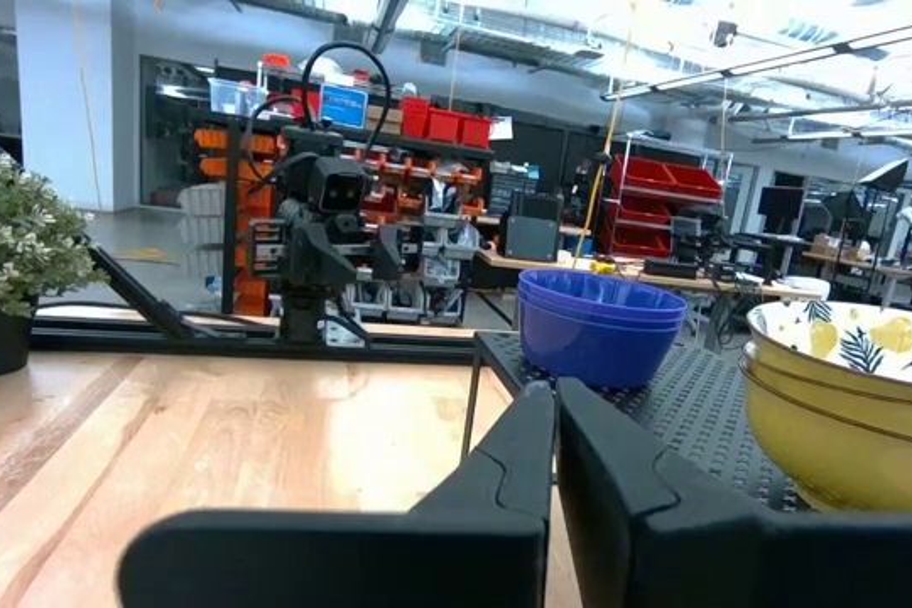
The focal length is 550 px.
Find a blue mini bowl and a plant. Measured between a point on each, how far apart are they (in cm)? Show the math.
Blue mini bowl: pixel (598, 353), depth ≈ 34.4 cm
Plant: pixel (21, 254), depth ≈ 48.3 cm
Difference across the image ≈ 49.3 cm
Depth difference = 48.3 − 34.4 = 13.9 cm
Straight-line distance = √(difference across the image² + depth difference²) = √(49.3² + 13.9²) = 51.2 cm
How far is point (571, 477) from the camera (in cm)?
8.7
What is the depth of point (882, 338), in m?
0.275
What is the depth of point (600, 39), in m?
4.724
